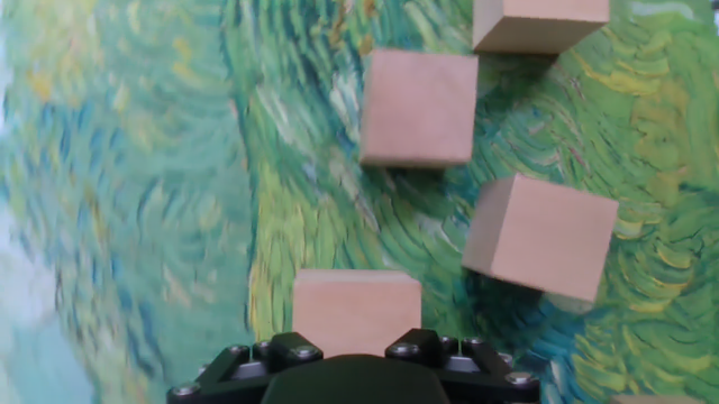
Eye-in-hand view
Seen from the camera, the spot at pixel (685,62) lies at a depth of 0.347 m.
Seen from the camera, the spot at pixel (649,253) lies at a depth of 0.343 m.
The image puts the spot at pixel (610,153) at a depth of 0.342 m.
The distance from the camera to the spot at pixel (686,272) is 0.345 m.
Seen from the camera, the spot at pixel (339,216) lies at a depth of 0.326 m.
